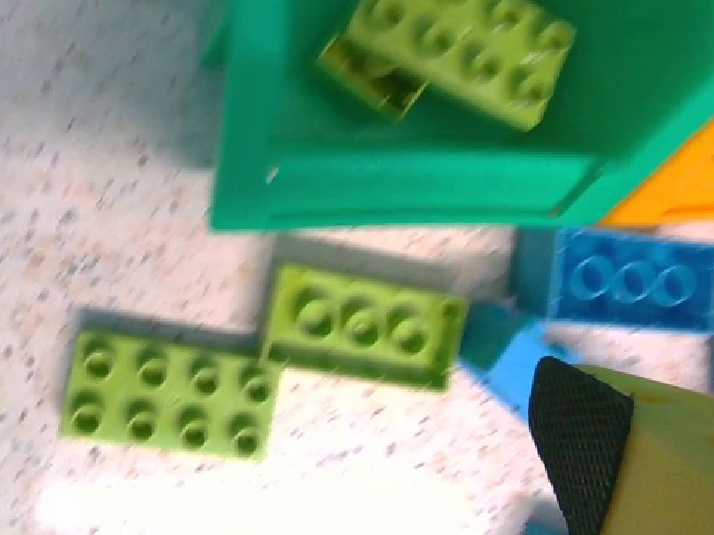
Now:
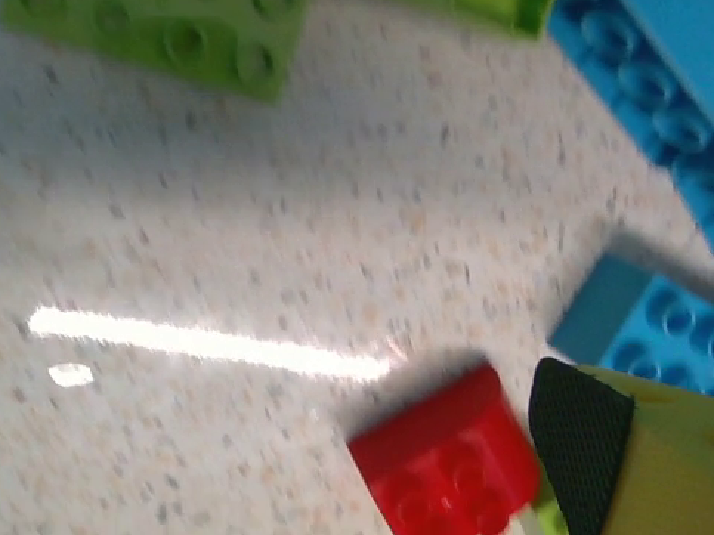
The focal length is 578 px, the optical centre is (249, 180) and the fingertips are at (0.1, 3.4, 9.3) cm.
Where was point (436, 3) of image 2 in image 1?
[370, 368]
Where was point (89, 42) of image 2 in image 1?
[123, 434]
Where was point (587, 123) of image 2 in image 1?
[498, 424]
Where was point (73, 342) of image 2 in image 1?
out of view
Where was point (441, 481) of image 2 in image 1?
out of view
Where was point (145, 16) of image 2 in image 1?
[163, 412]
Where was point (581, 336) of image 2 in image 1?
out of view
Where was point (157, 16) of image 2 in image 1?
[171, 410]
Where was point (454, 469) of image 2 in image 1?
out of view
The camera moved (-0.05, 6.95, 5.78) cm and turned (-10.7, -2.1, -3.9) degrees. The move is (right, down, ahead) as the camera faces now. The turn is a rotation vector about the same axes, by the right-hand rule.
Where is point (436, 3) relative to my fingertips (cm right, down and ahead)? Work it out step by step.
Same point in image 1: (370, 368)
Lens distortion: small
Corrected for the turn = (370, 368) rotated by (10.7, 2.1, 3.9) degrees = (378, 263)
Parallax in y = 263 − 3 = 260 px
Pixels from centre = 263 − 180 = 83 px
Depth = (focal length × move down − pixels from centre × move ahead) / parallax = (578 × 6.95 − 83 × 5.78) / 260 = (4017.1 − 479.74) / 260 = 3537.36 / 260 = 13.6 cm
Right of the camera = (x − centre x) × depth / focal length = (436 − 249) × 13.6 / 578 = 4.4 cm
Down from the camera = (y − centre y) × depth / focal length = (3 − 180) × 13.6 / 578 = -4.2 cm
From the fingertips = (right, down, depth) − fingertips = (4.4, -4.2, 13.6) − (0.1, 3.4, 9.3) = (4.3, -7.6, 4.3) cm
Would the fingertips close on that exact spot? no
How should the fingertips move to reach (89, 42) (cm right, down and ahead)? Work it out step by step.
Same point in image 1: (123, 434)
Lens distortion: small
Corrected for the turn = (123, 434) rotated by (10.7, 2.1, 3.9) degrees = (139, 305)
Parallax in y = 305 − 42 = 263 px
Pixels from centre = 305 − 180 = 125 px
Depth = (focal length × move down − pixels from centre × move ahead) / parallax = (578 × 6.95 − 125 × 5.78) / 263 = (4017.1 − 722.5) / 263 = 3294.6 / 263 = 12.5 cm
Right of the camera = (x − centre x) × depth / focal length = (89 − 249) × 12.5 / 578 = -3.5 cm
Down from the camera = (y − centre y) × depth / focal length = (42 − 180) × 12.5 / 578 = -3.0 cm
From the fingertips = (right, down, depth) − fingertips = (-3.5, -3.0, 12.5) − (0.1, 3.4, 9.3) = (-3.6, -6.4, 3.2) cm
Would the fingertips close on that exact spot? no
